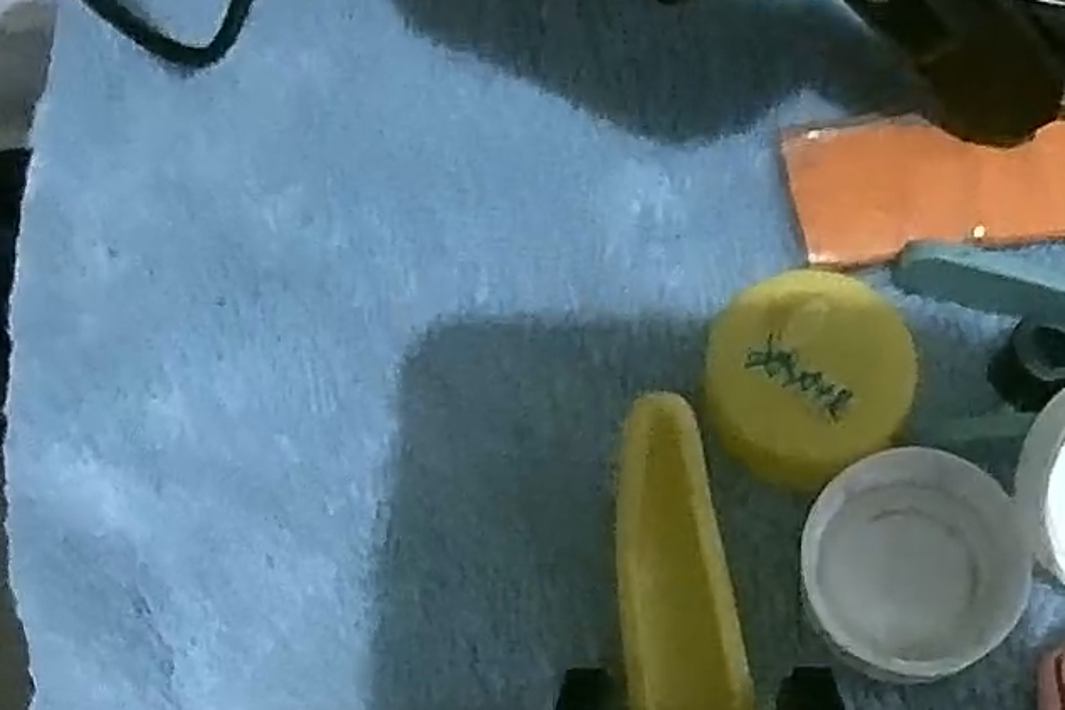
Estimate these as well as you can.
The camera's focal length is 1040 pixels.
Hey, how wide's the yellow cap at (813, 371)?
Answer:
About 1.2 inches across.
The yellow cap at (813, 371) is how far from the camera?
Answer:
I'd estimate 5.4 inches.
